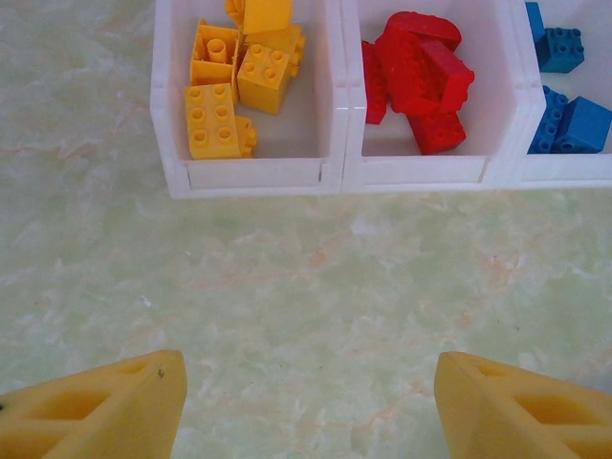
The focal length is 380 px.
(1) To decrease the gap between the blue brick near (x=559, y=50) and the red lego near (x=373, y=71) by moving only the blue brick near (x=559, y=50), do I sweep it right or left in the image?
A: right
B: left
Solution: B
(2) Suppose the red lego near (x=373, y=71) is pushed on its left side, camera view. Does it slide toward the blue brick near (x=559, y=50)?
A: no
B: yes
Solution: B
